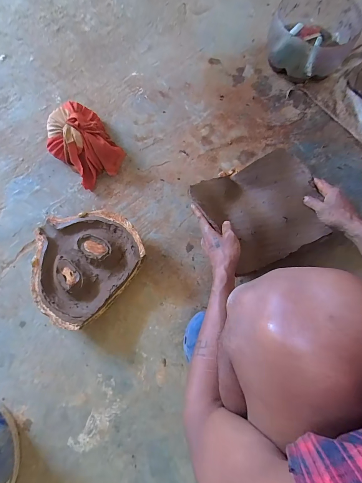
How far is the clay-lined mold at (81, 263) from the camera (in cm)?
62.0
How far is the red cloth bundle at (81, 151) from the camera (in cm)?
70.0
